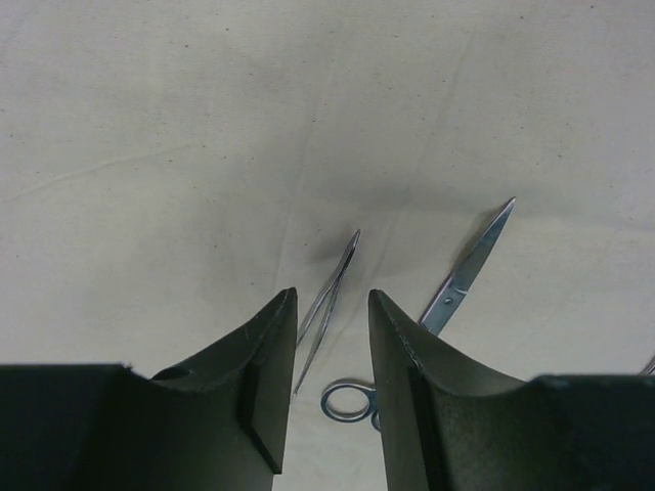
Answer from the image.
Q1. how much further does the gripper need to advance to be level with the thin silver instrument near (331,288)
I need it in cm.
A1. The thin silver instrument near (331,288) is 1.4 cm ahead.

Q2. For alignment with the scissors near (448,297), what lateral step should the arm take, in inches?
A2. Roughly 1.9 in to the right.

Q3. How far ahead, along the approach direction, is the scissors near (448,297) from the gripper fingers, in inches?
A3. Still 0.4 in.

